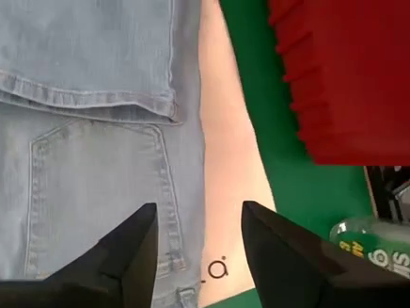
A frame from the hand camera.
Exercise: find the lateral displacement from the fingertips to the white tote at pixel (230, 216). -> 5.9 cm to the right.
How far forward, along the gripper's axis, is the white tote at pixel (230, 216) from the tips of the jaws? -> About 20.0 cm.
